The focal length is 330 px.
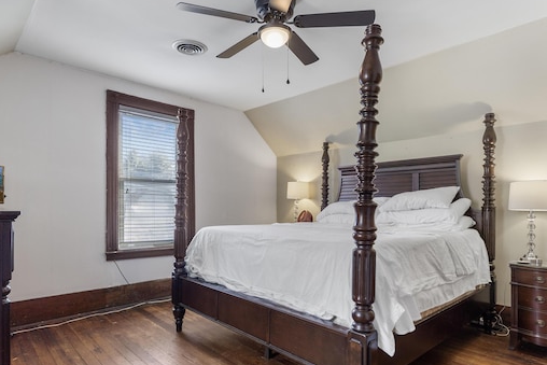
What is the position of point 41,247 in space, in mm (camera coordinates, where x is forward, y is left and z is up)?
(3132, 2204, -617)

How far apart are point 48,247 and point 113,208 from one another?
0.71 metres

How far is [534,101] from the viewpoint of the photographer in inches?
118

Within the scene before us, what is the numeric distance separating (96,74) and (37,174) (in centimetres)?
122

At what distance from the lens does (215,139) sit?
468cm

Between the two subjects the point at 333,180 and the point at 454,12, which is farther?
the point at 333,180

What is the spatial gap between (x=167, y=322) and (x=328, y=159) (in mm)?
2924

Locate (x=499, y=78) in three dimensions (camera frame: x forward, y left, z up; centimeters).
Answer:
(298, -198, 91)

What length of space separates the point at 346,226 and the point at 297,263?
1517 mm

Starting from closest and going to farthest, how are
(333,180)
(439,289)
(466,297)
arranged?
(439,289)
(466,297)
(333,180)

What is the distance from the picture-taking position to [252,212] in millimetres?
5107

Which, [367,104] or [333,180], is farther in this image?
[333,180]

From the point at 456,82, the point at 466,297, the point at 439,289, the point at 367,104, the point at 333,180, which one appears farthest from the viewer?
the point at 333,180

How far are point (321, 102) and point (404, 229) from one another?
1.96m

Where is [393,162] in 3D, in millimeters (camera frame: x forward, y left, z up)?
(3980, -1422, 236)

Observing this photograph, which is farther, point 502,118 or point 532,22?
point 502,118

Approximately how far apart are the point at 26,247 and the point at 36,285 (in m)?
0.38

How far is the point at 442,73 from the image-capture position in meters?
3.19

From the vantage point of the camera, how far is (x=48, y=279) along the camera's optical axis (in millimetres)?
3151

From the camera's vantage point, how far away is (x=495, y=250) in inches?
128

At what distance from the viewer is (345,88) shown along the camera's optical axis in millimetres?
3836

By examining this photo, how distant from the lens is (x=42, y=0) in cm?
232

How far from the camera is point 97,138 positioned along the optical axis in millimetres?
3586
